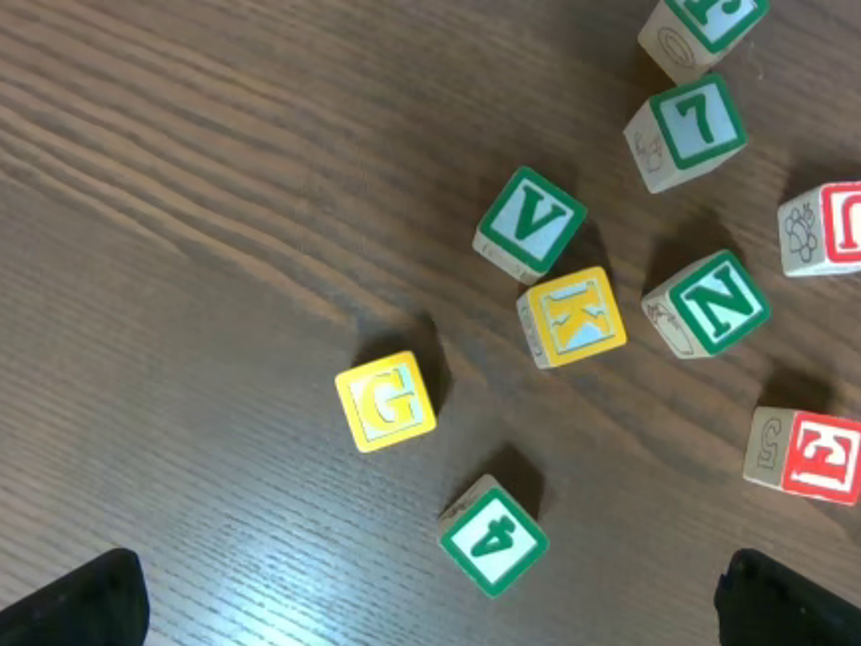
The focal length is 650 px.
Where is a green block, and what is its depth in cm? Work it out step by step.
Position in the image: (716, 298)
Edge pixels: (696, 269), (743, 335)
Size in pixels = √((743 − 696)² + (335 − 269)²) = 81 px
Physical size ≈ 3.0 cm
Depth = focal length × physical size / size in pixels = 650 × 3.0 / 81 = 24.1 cm
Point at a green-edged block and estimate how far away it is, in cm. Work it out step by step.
Position in the image: (495, 541)
Edge pixels: (464, 571), (525, 513)
Size in pixels = √((525 − 464)² + (571 − 513)²) = 84 px
Physical size ≈ 3.0 cm
Depth = focal length × physical size / size in pixels = 650 × 3.0 / 84 = 23.2 cm
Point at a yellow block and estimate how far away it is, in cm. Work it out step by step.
Position in the image: (385, 399)
Edge pixels: (372, 363), (398, 441)
Size in pixels = √((398 − 372)² + (441 − 363)²) = 82 px
Physical size ≈ 2.9 cm
Depth = focal length × physical size / size in pixels = 650 × 2.9 / 82 = 23.0 cm
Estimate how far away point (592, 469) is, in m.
0.264
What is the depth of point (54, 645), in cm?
7.6
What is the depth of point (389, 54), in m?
0.269
